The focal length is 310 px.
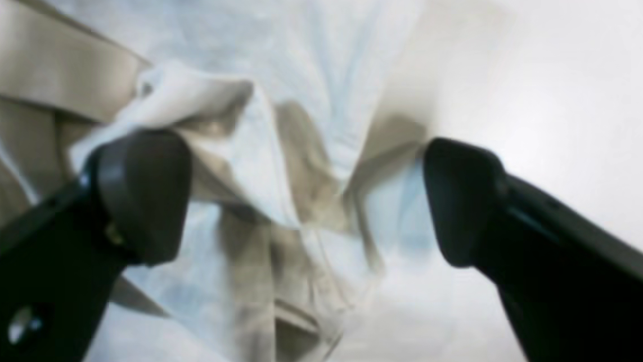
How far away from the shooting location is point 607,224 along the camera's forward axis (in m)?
0.114

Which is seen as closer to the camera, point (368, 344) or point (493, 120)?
point (493, 120)

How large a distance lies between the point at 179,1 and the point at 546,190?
0.436 feet

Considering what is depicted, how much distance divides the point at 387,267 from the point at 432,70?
0.244ft

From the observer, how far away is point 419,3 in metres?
0.092

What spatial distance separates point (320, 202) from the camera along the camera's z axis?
0.325 ft

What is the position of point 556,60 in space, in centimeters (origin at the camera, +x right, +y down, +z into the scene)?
(7.3, -3.7, 9.8)

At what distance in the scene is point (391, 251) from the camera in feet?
0.390

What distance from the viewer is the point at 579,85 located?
100 mm

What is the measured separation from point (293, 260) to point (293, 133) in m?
0.044

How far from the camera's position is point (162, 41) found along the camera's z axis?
0.283 feet

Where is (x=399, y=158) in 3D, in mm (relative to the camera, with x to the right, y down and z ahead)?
(24, -7, 97)

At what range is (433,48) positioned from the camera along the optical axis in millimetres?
101

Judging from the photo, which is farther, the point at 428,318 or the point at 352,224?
the point at 428,318

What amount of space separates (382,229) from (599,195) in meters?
0.078

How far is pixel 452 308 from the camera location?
13.7cm

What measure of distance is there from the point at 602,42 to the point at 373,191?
82 millimetres

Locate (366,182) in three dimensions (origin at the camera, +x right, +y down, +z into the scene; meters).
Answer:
(0.014, 0.001, 0.099)

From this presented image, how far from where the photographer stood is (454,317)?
0.455ft

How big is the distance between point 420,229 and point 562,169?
52 mm

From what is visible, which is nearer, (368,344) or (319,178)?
(319,178)
